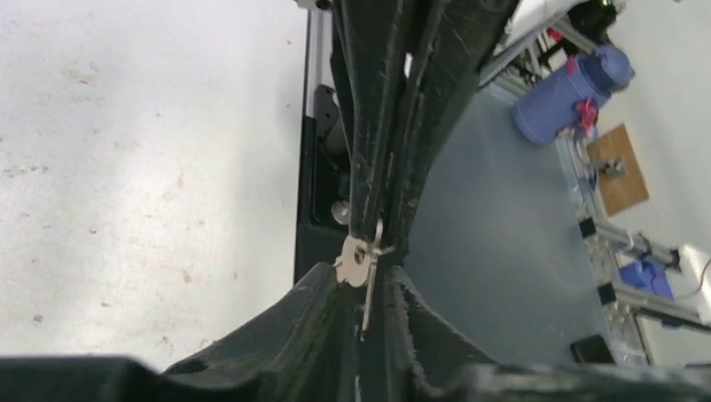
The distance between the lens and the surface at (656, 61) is 2.423m.
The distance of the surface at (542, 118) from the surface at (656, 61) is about 2.079m.
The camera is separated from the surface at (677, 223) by 2.170m.
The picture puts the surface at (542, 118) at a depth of 0.816m.
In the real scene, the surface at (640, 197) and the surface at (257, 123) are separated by 2.333m, point to point.
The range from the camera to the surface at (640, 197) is 2.342m.
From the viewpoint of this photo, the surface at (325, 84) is 0.634m away.
